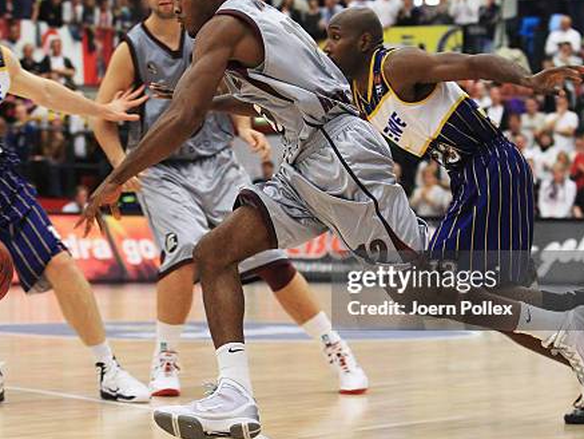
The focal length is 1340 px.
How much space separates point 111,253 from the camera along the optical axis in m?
17.3

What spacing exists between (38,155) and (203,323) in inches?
316

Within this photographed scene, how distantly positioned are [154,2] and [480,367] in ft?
9.84

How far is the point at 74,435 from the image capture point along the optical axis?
18.1ft

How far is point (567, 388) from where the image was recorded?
23.3 feet

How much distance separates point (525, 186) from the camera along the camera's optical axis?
228 inches

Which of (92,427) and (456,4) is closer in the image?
(92,427)

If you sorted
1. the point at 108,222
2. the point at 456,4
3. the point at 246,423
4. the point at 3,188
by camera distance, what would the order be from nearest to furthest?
the point at 246,423 < the point at 3,188 < the point at 108,222 < the point at 456,4

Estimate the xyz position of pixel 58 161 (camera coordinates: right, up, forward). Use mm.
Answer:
(-3324, 826, 18911)

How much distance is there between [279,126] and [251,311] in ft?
24.9

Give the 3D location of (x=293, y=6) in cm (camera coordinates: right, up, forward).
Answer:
(2, 365, 2286)

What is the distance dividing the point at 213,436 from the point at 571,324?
5.40ft

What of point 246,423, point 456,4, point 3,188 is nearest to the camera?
point 246,423

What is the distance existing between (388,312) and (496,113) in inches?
352

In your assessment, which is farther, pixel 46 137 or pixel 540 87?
pixel 46 137

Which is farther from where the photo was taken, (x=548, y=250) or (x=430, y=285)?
(x=548, y=250)

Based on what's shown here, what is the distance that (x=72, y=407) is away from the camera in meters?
6.38

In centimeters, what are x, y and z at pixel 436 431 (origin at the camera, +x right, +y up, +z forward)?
(61, -89, 567)

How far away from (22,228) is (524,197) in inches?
98.3

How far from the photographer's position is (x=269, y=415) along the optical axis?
6127 millimetres

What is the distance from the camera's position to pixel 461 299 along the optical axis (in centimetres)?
564

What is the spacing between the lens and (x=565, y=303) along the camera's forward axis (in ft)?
18.7

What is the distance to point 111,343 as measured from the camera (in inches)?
384
